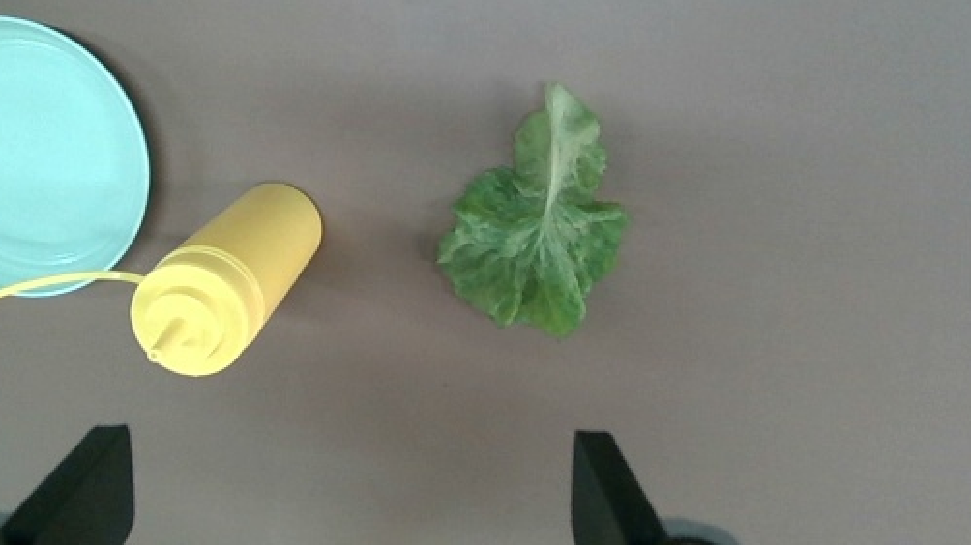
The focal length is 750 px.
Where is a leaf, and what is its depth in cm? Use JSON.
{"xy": [527, 250], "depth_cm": 50.4}
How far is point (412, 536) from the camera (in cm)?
58.2
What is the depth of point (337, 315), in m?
0.545
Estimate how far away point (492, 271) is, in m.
0.517
